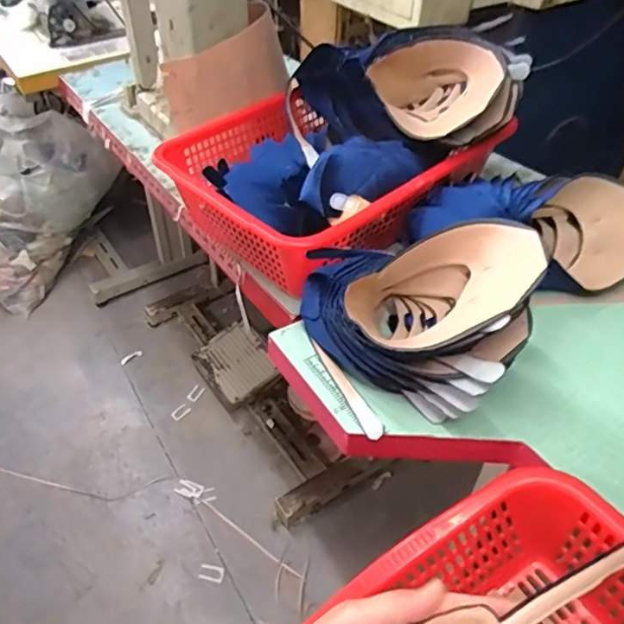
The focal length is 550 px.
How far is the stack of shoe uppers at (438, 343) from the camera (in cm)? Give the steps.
Edge pixels: (300, 317), (531, 317)
Actual size ≈ 22.8 cm
Size in pixels = 531 - 300 = 231 px
Depth = focal length · actual size / size in pixels = 550 · 22.8 / 231 = 54.3 cm
